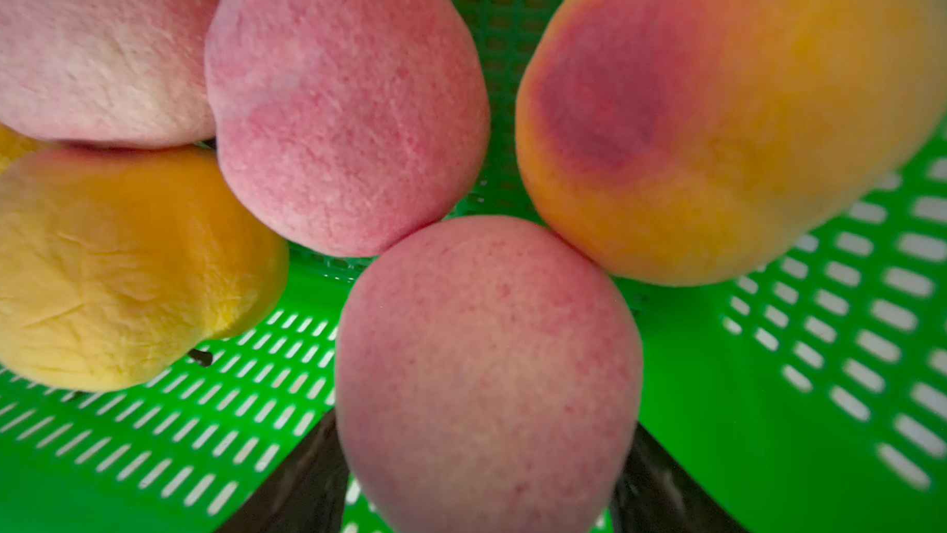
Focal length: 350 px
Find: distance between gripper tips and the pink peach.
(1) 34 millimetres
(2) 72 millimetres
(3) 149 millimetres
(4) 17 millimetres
(1)
